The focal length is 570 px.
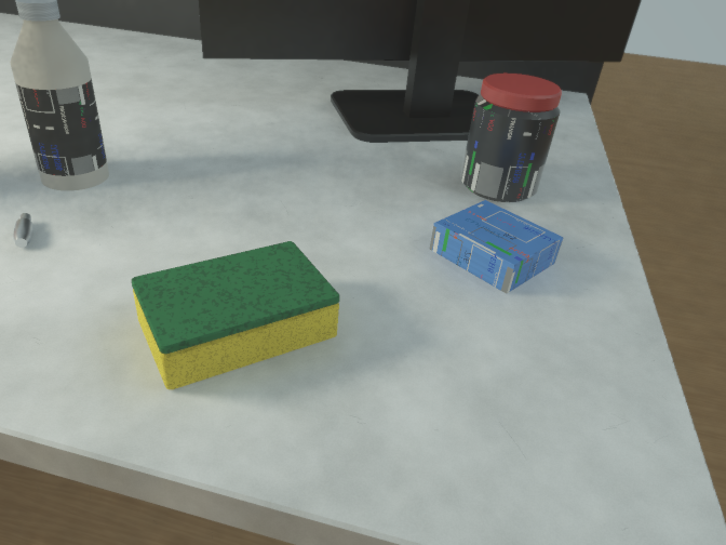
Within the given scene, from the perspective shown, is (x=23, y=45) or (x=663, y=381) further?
(x=23, y=45)

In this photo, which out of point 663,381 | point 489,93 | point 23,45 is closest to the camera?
point 663,381

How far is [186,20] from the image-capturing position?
98.2 centimetres

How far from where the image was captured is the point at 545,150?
0.545 metres

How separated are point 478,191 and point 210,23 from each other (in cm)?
34.9

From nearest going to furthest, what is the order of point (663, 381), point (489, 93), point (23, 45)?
point (663, 381)
point (23, 45)
point (489, 93)

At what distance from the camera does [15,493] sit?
101.1cm

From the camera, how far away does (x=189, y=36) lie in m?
0.997

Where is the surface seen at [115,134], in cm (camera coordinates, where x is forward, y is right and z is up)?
(63.0, -27.9, 15.5)

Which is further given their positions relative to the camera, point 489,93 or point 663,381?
point 489,93

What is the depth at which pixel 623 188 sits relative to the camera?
91.65 inches

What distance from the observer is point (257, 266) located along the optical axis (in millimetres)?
381

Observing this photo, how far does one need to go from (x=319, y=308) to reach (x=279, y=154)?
1.026 feet

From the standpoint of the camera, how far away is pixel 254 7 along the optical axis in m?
0.626

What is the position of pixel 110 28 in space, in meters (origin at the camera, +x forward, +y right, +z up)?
(1.018, -0.459, 0.443)

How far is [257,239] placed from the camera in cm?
47.5

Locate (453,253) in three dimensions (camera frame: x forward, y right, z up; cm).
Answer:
(46.5, 7.4, 1.5)

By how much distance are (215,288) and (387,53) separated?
0.453 metres

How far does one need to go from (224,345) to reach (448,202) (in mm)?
303

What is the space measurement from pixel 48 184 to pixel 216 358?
11.94 inches

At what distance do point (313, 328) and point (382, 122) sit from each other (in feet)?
1.329

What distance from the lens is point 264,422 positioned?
0.318m
